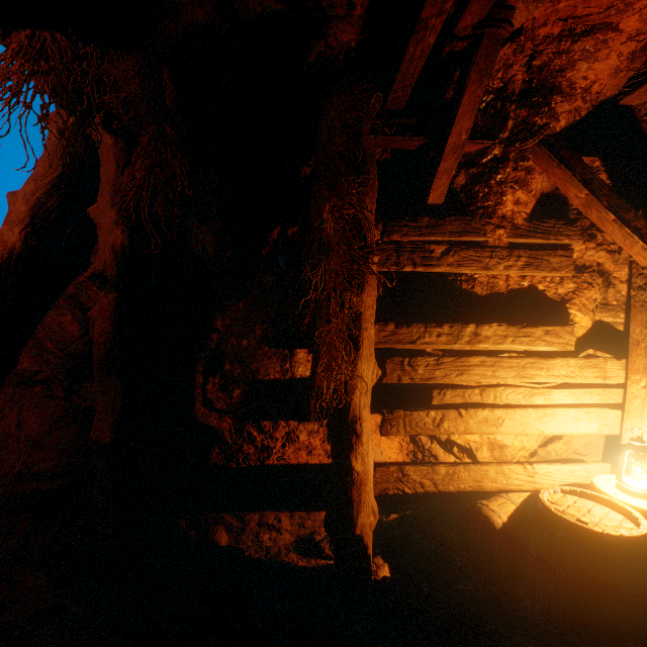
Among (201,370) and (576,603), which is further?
(201,370)

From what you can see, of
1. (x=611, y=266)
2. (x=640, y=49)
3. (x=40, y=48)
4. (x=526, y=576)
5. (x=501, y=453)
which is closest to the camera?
(x=40, y=48)

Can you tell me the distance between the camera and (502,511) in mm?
2852

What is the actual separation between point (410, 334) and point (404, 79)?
1.95 m

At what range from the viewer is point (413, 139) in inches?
104

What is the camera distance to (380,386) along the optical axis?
3.42 meters

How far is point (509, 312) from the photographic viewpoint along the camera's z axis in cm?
319

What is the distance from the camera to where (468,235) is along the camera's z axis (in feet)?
9.69

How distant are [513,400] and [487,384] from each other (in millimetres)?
317

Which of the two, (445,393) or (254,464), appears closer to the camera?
(445,393)

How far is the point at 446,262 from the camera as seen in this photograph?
295cm

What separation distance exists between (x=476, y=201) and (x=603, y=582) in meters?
2.87

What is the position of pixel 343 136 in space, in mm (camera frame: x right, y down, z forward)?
(142, -1343, 2330)

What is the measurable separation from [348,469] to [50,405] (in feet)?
8.80

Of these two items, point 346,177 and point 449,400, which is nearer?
point 346,177

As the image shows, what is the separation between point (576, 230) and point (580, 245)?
5.5 inches

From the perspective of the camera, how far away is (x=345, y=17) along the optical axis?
7.25 feet

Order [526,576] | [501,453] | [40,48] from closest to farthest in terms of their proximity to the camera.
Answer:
[40,48], [526,576], [501,453]

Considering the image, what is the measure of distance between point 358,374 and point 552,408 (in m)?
2.00

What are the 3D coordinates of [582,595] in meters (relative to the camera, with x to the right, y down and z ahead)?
(1.62, 1.71, 2.03)

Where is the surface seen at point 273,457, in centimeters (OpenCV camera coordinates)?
(-51, 137, 331)

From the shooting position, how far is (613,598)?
6.40 feet

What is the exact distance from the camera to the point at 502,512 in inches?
112
